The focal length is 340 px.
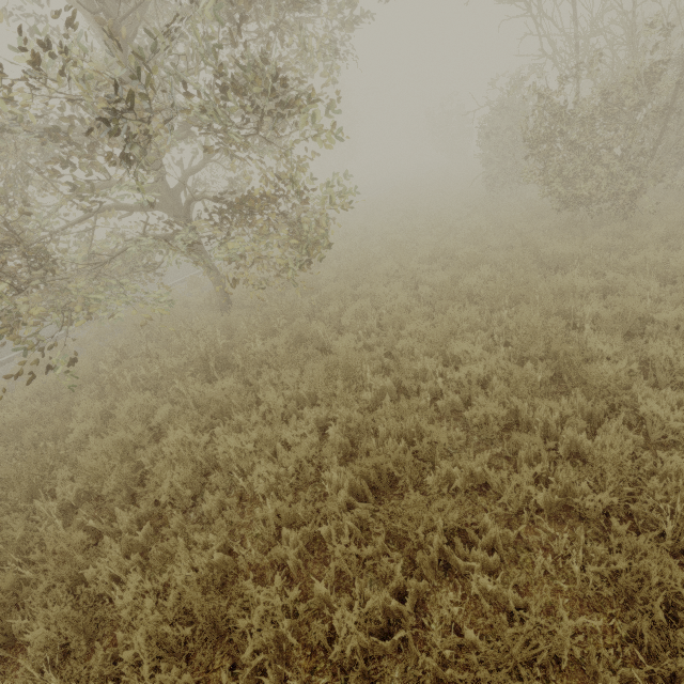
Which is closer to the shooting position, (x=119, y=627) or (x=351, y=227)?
(x=119, y=627)

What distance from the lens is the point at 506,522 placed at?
10.9 feet

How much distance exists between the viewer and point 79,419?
5945 millimetres

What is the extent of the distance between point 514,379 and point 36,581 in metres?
5.85

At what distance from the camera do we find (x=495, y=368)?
4688mm

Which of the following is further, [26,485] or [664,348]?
[26,485]

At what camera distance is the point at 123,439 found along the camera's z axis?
204 inches

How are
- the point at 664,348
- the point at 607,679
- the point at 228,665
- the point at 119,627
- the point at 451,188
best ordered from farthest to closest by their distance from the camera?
the point at 451,188 → the point at 664,348 → the point at 119,627 → the point at 228,665 → the point at 607,679

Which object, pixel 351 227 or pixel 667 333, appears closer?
pixel 667 333

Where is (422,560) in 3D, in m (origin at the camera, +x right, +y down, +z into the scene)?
(0.68, 1.84, 2.87)

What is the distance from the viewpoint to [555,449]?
3912mm

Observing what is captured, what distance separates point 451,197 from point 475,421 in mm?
16525

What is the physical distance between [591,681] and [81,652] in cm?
402

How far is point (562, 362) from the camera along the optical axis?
4.64 m

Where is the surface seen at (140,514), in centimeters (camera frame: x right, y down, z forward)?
(-247, 212, 420)

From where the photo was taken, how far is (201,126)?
4.26 m

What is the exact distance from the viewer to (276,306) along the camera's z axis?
28.7 ft

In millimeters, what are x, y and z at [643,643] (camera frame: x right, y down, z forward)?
(2047, 2047, 2318)

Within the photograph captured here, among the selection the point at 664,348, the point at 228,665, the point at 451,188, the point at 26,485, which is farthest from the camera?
the point at 451,188

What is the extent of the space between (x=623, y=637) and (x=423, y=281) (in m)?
7.35

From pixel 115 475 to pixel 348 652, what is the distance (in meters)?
3.97
